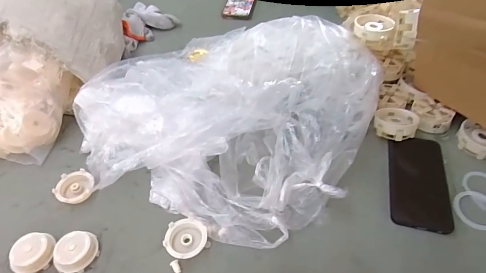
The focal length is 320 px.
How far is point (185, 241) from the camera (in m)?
0.418
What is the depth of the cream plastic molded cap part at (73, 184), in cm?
48.8
